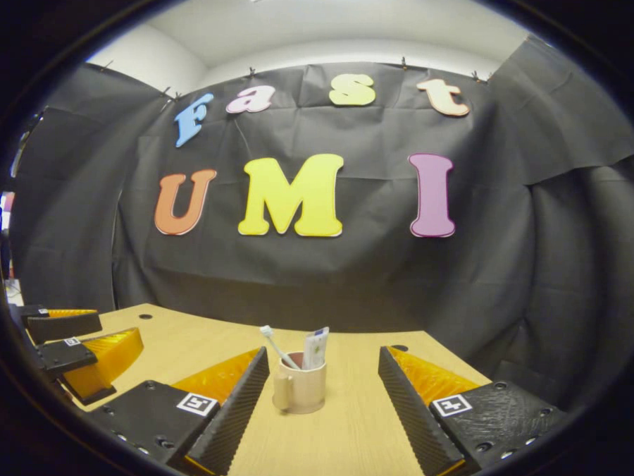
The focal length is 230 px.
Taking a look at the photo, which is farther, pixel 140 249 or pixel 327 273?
pixel 140 249

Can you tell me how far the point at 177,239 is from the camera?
2.650ft

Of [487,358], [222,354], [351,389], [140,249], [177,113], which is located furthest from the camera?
[177,113]

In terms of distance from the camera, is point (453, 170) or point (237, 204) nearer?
point (453, 170)

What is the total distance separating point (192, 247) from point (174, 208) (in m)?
0.239

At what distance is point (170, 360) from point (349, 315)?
55.3cm

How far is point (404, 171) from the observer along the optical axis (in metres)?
0.656

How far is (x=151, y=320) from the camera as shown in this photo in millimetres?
607

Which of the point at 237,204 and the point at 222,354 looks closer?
the point at 222,354

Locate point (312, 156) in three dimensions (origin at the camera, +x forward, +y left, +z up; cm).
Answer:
(74.9, 1.9, 32.5)

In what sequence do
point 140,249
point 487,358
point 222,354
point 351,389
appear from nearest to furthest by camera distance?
point 351,389
point 222,354
point 487,358
point 140,249

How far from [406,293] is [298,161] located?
0.618 meters

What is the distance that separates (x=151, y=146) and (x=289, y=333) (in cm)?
128.2

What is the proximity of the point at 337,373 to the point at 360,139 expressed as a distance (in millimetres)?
807

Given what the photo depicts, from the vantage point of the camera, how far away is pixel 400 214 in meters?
0.641

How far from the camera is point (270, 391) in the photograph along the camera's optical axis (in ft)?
1.070

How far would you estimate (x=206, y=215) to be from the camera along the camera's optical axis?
2.635 feet

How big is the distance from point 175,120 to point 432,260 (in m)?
1.485

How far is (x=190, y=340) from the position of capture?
1.675ft

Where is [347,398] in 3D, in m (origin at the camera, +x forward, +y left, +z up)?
(0.314, -0.052, -0.331)

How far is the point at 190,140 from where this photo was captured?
89.3 cm

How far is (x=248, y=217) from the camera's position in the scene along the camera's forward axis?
768 millimetres

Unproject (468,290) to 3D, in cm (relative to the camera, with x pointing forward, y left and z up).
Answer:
(59.8, -49.2, -18.9)
